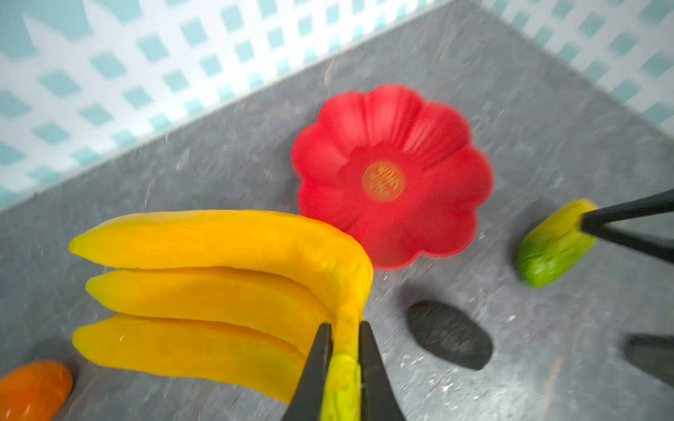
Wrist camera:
1. depth check: the surface at 477,77 vs the surface at 183,259, which is farther
Tell me briefly.
It would be the surface at 477,77.
2. Is the surface at 505,133 nearer to the camera than the surface at 196,246, or the other way round? Tell me briefly.
Going with the surface at 196,246.
3. How much distance separates the camera from the surface at 73,60 in cm? Tell me briefly.
Maybe 30.0 cm.
4. What's the distance to the surface at 415,165 from the camera position in cm? Tell me briefly.
The surface at 415,165 sits about 36.2 cm away.
5. How far is the surface at 192,191 from me, looking through this camera in cm? Tell me briefly.
34.7 cm or so.
6. For the log: distance between the surface at 196,246 and the surface at 73,60 in cm? Tell me briefly.
36.6 cm
